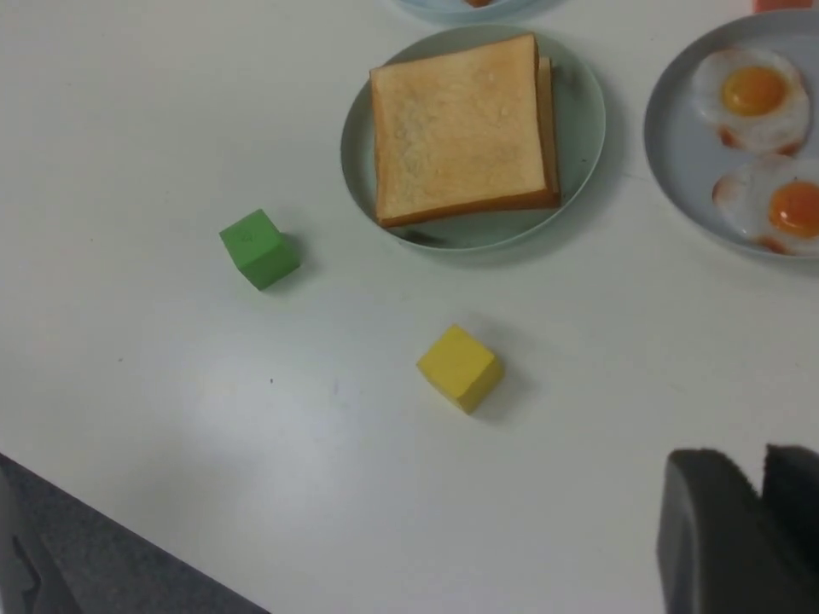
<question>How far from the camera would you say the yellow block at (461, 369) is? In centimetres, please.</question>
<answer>Approx. 45.7cm.</answer>
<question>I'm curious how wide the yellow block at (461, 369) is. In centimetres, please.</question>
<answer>Approx. 4.5cm.</answer>
